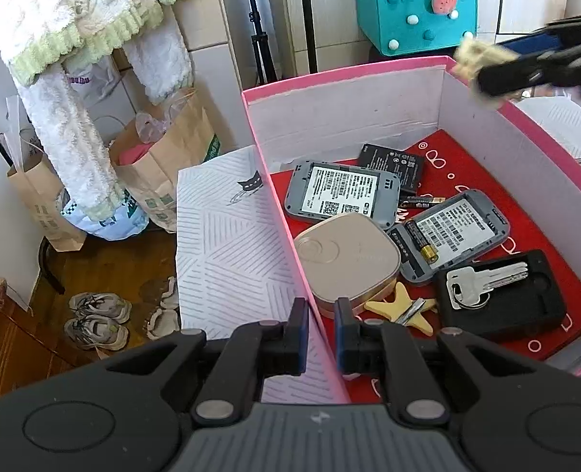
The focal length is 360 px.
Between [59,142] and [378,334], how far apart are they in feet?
2.181

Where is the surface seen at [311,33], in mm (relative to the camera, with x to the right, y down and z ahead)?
(38, -436, 688)

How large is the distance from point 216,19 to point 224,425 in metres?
1.107

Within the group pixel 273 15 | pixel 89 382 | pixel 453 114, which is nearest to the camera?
pixel 89 382

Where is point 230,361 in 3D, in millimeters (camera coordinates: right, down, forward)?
(-15, 30, 82)

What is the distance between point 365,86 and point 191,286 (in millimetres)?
236

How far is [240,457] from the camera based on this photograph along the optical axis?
0.156 feet

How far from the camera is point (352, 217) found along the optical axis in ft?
0.927

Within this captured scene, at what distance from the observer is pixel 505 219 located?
0.250m

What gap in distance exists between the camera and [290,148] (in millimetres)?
337

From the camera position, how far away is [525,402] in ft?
0.168

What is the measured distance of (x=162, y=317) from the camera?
99.4 cm

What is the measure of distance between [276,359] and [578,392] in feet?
0.265

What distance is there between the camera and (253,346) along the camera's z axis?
92mm

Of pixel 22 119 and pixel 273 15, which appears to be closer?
pixel 22 119

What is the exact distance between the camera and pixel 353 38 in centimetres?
91.0

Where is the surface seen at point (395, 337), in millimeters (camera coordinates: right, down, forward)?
(29, 29, 96)

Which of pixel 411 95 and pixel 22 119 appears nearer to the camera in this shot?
pixel 411 95

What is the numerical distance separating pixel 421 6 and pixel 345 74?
0.622 metres

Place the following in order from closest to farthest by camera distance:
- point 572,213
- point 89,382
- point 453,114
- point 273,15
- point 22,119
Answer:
1. point 89,382
2. point 572,213
3. point 453,114
4. point 22,119
5. point 273,15

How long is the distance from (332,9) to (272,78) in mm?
411

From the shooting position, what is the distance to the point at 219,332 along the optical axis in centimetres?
26.1

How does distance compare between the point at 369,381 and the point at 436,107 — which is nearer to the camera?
the point at 369,381
